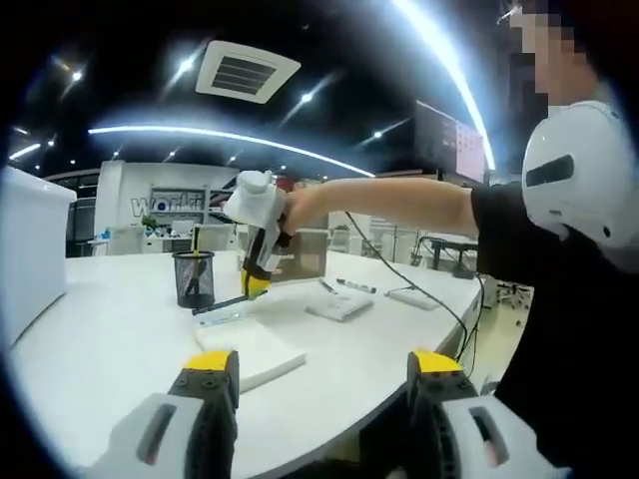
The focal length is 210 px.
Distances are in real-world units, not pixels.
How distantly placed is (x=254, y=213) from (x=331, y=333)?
0.670ft

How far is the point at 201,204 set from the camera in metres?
4.488

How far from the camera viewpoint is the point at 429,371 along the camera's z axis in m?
0.075

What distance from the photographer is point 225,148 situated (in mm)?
3967

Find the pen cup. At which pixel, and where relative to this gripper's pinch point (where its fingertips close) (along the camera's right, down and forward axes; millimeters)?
(194, 278), offset (-229, -6, 201)

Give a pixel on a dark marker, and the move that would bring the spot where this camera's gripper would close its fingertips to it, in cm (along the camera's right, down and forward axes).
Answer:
[356, 286], offset (9.0, 3.7, 42.3)

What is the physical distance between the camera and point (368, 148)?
4.081 m

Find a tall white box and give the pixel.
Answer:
(30,259)

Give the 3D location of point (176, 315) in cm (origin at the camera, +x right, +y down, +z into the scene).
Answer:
(-25.0, 10.5, 28.3)

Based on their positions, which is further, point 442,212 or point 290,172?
point 290,172

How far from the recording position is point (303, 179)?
18.876 feet

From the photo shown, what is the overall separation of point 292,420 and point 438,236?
104.0 centimetres

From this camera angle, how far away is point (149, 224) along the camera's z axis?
2.299 metres

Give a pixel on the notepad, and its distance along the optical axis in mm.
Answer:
(250, 352), 202 mm

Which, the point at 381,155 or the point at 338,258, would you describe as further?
the point at 381,155

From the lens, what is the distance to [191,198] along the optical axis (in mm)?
4328

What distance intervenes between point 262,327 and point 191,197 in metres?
5.362

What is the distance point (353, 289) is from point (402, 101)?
9.969 ft

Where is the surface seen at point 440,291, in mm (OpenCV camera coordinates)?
(333, 108, 526)

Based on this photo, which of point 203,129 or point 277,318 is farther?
point 203,129

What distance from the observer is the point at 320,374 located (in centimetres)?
19.8
